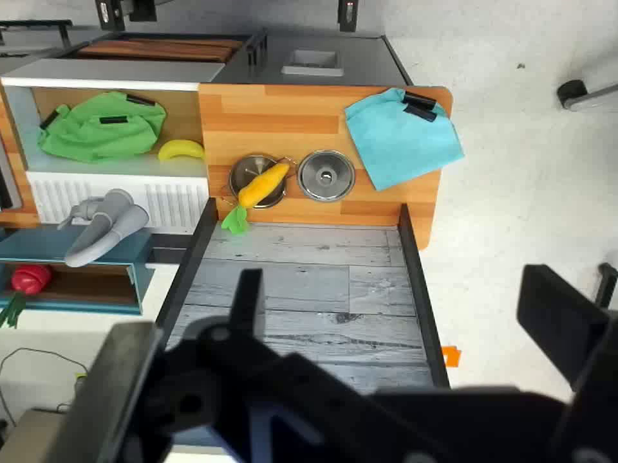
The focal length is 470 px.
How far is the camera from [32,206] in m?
0.89

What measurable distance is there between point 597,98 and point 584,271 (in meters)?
0.59

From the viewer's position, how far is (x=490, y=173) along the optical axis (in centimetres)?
132.3

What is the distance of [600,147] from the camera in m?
1.26

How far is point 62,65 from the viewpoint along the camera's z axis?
2.796 ft

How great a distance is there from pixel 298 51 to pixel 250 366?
0.91 m

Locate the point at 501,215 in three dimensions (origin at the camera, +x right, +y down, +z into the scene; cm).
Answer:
(56.8, -4.8, 138.4)

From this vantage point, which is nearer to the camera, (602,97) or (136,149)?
(136,149)

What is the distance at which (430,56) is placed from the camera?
118.1 centimetres

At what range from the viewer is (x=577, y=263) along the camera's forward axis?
144.6 centimetres

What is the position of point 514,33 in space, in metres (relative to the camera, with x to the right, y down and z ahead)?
(0.498, -0.482, 1.140)

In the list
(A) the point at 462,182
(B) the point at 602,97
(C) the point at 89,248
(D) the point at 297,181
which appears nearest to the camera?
(C) the point at 89,248

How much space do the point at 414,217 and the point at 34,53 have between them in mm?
811

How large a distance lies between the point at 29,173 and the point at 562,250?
1404mm

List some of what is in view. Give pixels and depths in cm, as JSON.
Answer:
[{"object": "yellow banana", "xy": [181, 149], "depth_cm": 87.6}, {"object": "green cloth", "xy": [101, 125], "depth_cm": 86.0}, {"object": "metal lid", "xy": [326, 176], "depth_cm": 79.1}]

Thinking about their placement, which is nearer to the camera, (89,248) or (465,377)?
(89,248)

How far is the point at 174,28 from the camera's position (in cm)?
122.2

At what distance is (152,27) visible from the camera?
4.004 feet
